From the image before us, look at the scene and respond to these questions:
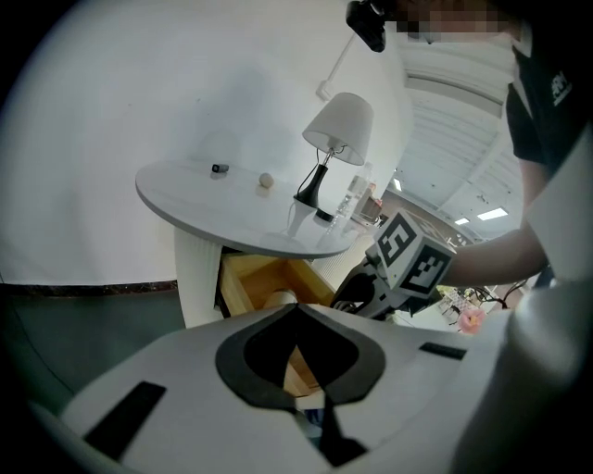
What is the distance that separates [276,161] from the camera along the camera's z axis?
68.4 cm

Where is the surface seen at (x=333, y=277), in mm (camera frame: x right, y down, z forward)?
(296, 314, 1026)

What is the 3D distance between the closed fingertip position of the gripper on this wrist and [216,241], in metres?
0.10

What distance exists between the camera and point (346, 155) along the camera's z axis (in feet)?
1.53

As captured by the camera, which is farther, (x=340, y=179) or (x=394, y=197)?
(x=394, y=197)

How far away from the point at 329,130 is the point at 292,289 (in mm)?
472

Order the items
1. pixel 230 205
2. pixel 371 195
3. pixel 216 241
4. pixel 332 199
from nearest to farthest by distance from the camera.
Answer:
pixel 216 241
pixel 230 205
pixel 332 199
pixel 371 195

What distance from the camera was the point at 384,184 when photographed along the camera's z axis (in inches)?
72.88

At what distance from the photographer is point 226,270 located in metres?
0.26

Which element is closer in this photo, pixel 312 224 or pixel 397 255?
pixel 397 255

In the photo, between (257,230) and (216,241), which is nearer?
(216,241)

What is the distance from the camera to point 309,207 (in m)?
0.42

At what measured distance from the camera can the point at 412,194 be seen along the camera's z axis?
14.668 feet

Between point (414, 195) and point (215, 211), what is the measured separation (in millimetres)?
6627

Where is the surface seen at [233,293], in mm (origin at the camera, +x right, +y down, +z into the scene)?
(-111, 106, 235)

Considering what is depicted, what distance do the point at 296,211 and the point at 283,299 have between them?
198 mm

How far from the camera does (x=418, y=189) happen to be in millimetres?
3758

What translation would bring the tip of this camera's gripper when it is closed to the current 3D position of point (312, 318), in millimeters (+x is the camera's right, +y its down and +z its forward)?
(4, 0, -27)

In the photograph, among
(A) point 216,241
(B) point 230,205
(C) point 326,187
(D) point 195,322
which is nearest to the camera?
(A) point 216,241

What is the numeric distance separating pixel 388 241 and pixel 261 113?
2.304ft

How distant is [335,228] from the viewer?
1.100 feet

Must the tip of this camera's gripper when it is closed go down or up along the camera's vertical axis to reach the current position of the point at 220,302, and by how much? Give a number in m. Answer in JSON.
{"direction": "down", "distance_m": 0.093}

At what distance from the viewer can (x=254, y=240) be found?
0.455 feet

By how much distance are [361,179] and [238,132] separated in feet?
1.78

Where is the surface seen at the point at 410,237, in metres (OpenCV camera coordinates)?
(0.121, 0.001, 0.120)

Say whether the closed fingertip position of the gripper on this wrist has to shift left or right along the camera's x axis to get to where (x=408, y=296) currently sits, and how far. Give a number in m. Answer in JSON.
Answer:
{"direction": "right", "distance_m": 0.122}

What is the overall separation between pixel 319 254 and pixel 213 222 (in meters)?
0.13
